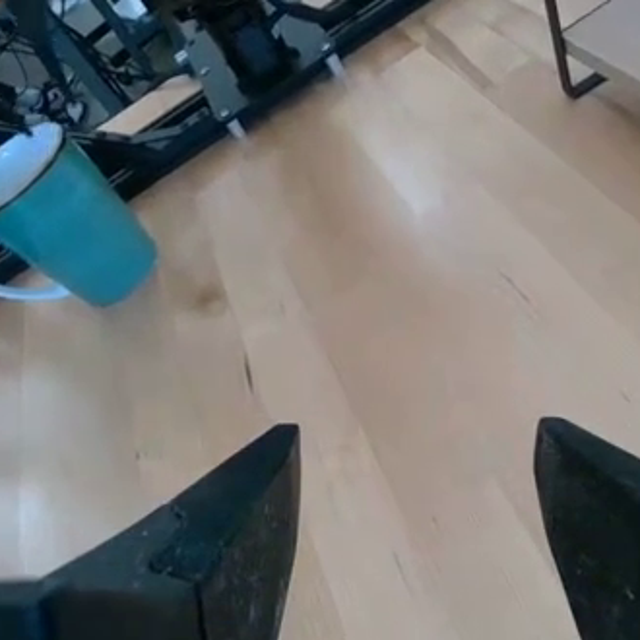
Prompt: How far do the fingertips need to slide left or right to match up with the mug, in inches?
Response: Seen from the wrist camera, the mug is offset from the fingertips by 9.1 inches to the left.

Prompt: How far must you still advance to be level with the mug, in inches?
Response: Depth-wise, along the approach, the mug lies in front of the fingers by 13.7 inches.

